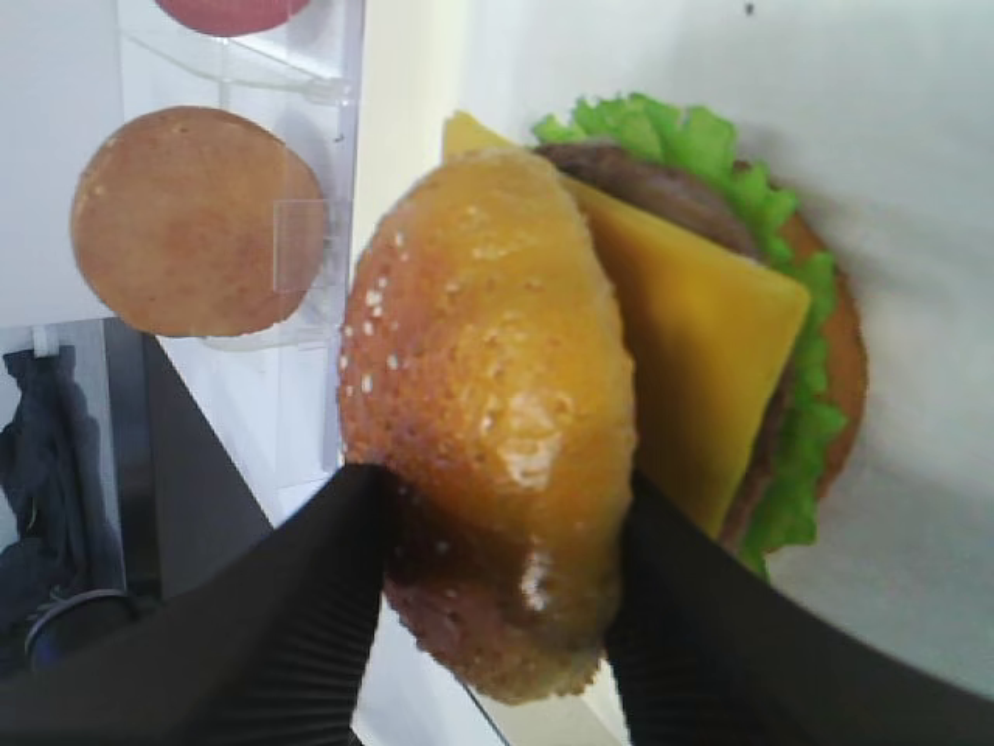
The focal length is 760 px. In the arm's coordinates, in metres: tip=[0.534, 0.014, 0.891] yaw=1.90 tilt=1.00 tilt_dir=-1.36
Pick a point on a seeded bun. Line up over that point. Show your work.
Seeded bun: pixel (485, 387)
Spot straight below the gripper: (498, 505)
Gap right in the image ≈ 0.017 m
Gap up in the image ≈ 0.027 m
Image right, in the arm's axes = (cos(yaw), sin(yaw)) = (cos(1.90), sin(1.90)) = (-0.323, 0.946)
Image up, in the arm's axes = (-sin(yaw), cos(yaw)) = (-0.946, -0.323)
Move = gap right · image right + gap up · image up = 0.017 · (-0.323, 0.946) + 0.027 · (-0.946, -0.323) = (-0.031, 0.007) m
New position = tip + move = (0.534, 0.014) + (-0.031, 0.007) = (0.503, 0.021) m
Length of the move = √((-0.031)² + 0.007²) = 0.032 m
Lined up already (within 0.02 m)? 0.032 ≥ 0.02, so no
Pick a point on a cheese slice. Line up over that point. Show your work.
Cheese slice: pixel (712, 319)
Spot straight below the gripper: (498, 505)
Gap right in the image ≈ 0.018 m
Gap up in the image ≈ 0.032 m
Image right, in the arm's axes = (cos(yaw), sin(yaw)) = (cos(1.90), sin(1.90)) = (-0.323, 0.946)
Image up, in the arm's axes = (-sin(yaw), cos(yaw)) = (-0.946, -0.323)
Move = gap right · image right + gap up · image up = 0.018 · (-0.323, 0.946) + 0.032 · (-0.946, -0.323) = (-0.036, 0.007) m
New position = tip + move = (0.534, 0.014) + (-0.036, 0.007) = (0.498, 0.021) m
Length of the move = √((-0.036)² + 0.007²) = 0.037 m
Lined up already (within 0.02 m)? 0.037 ≥ 0.02, so no
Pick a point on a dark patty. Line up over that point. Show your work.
Dark patty: pixel (668, 193)
Spot straight below the gripper: (498, 505)
Gap right in the image ≈ 0.002 m
Gap up in the image ≈ 0.048 m
Image right, in the arm's axes = (cos(yaw), sin(yaw)) = (cos(1.90), sin(1.90)) = (-0.323, 0.946)
Image up, in the arm's axes = (-sin(yaw), cos(yaw)) = (-0.946, -0.323)
Move = gap right · image right + gap up · image up = 0.002 · (-0.323, 0.946) + 0.048 · (-0.946, -0.323) = (-0.046, -0.014) m
New position = tip + move = (0.534, 0.014) + (-0.046, -0.014) = (0.488, 0.000) m
Length of the move = √((-0.046)² + (-0.014)²) = 0.048 m
Lined up already (within 0.02 m)? 0.048 ≥ 0.02, so no
